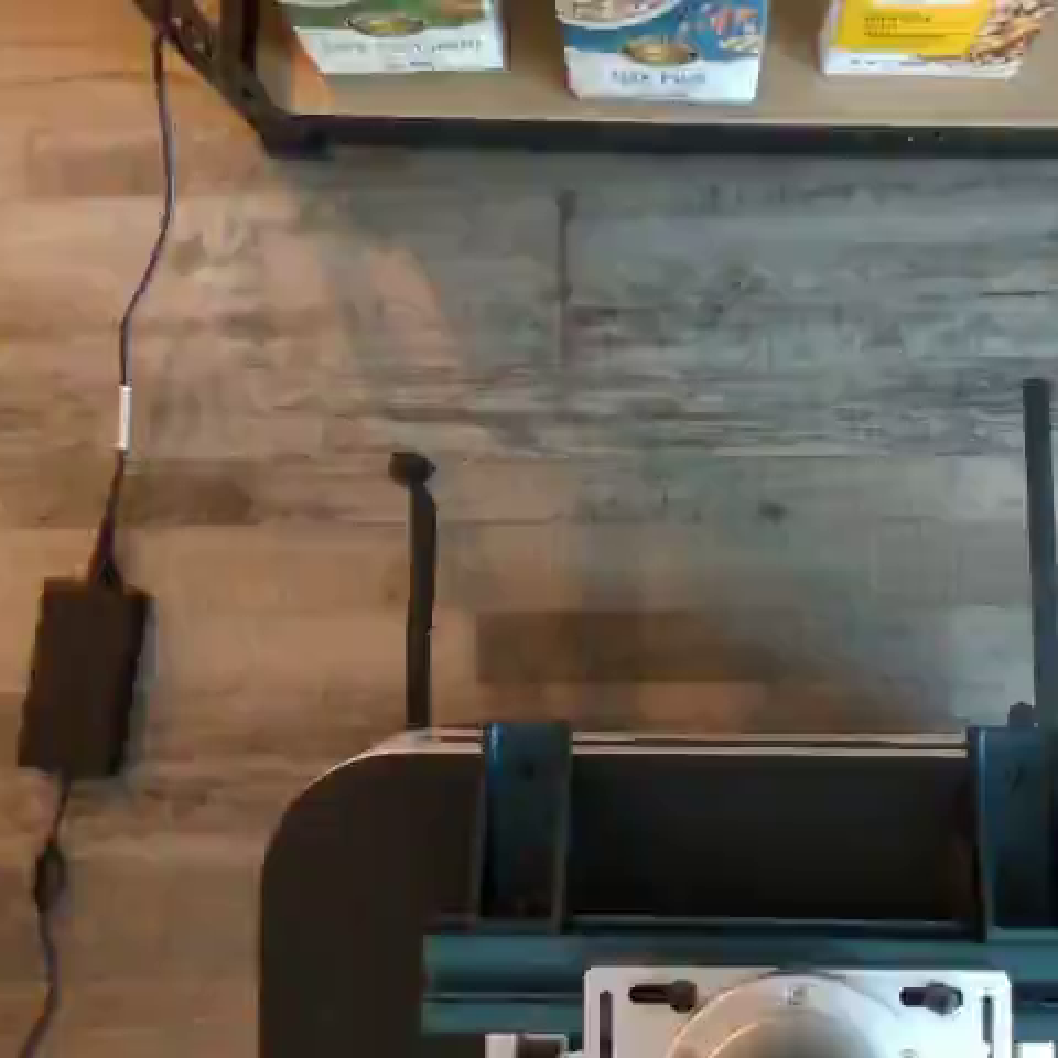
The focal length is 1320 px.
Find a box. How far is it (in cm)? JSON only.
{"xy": [929, 38], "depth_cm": 103.8}
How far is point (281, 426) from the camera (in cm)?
121.0
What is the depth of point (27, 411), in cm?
122.8
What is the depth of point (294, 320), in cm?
120.9
